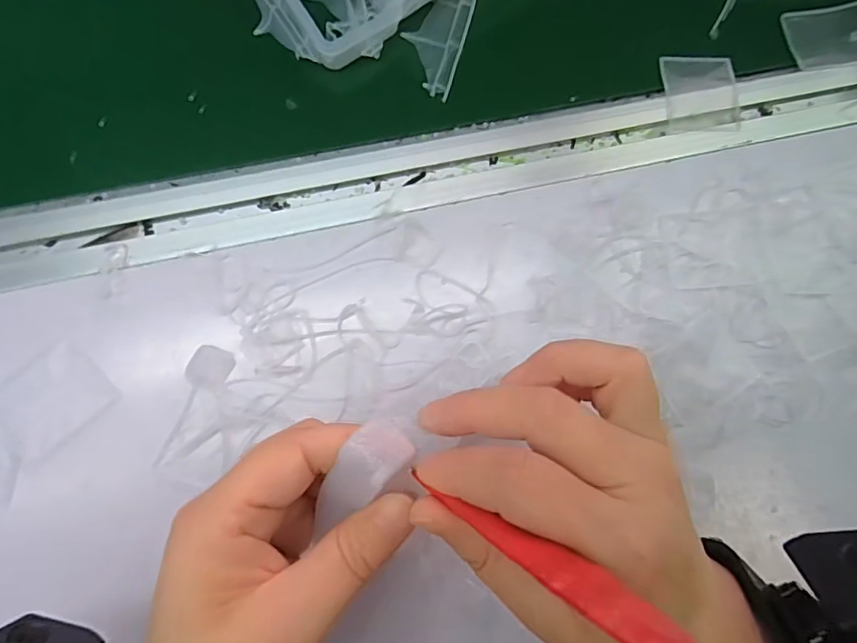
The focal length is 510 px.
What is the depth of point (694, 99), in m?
0.306
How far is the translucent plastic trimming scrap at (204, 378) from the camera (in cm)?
25.6
